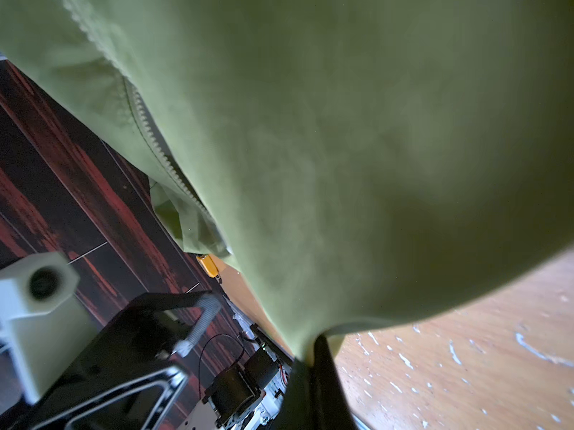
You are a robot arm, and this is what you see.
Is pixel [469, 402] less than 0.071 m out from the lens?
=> no
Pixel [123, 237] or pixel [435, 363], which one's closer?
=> pixel [435, 363]
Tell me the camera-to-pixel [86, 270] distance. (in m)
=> around 0.644 m
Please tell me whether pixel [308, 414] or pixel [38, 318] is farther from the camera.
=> pixel [38, 318]
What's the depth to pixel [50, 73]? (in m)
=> around 0.169 m
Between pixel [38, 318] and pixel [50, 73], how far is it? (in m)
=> around 0.145 m
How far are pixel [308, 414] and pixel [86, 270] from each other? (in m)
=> around 0.770 m
